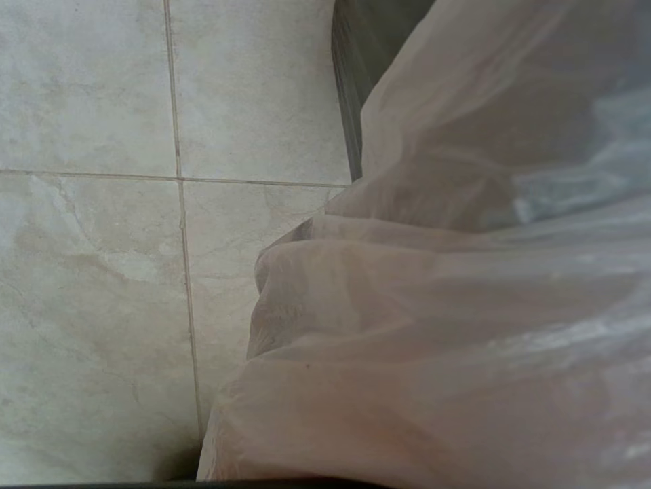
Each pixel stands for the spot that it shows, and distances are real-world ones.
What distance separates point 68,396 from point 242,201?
1.026 feet

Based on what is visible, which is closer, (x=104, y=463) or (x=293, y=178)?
(x=293, y=178)

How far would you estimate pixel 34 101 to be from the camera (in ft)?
0.927

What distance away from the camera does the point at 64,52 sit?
0.267 meters

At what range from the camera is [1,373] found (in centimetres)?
43.1

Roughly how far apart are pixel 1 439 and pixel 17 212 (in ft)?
1.110

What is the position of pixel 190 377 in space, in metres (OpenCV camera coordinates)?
(-0.147, 0.144, 0.469)

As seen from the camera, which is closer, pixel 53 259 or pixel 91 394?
pixel 53 259

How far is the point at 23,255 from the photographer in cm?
35.1

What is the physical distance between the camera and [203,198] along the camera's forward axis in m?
0.341

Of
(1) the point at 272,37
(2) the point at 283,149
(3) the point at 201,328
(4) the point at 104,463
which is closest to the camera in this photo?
(1) the point at 272,37

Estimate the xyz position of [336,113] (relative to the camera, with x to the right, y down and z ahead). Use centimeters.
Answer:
(0.7, -9.3, 31.4)

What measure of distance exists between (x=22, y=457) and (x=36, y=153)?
432 mm

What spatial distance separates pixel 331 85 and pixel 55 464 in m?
0.574

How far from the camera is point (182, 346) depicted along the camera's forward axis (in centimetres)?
43.9

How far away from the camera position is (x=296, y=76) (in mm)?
294

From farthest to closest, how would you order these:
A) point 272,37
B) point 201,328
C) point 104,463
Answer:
point 104,463
point 201,328
point 272,37

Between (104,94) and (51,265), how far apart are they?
0.535 feet

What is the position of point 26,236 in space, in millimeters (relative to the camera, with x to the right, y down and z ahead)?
(-239, -6, 342)

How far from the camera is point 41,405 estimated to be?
0.468 metres

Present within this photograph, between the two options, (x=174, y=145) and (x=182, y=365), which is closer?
(x=174, y=145)

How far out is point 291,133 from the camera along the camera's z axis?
1.045 ft

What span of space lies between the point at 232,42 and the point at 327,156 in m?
0.103
